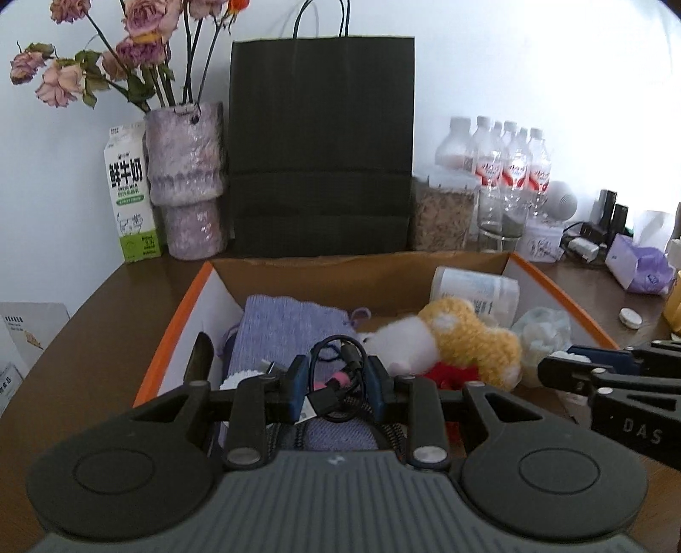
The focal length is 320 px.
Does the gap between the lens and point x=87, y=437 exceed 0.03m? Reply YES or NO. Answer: YES
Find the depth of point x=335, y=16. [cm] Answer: 38.4cm from the camera.
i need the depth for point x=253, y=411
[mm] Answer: Approximately 77mm.
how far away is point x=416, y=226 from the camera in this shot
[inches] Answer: That's 18.4in.
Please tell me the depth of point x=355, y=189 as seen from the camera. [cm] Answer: Looks like 42.8cm.
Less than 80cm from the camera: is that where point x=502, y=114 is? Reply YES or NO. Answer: YES
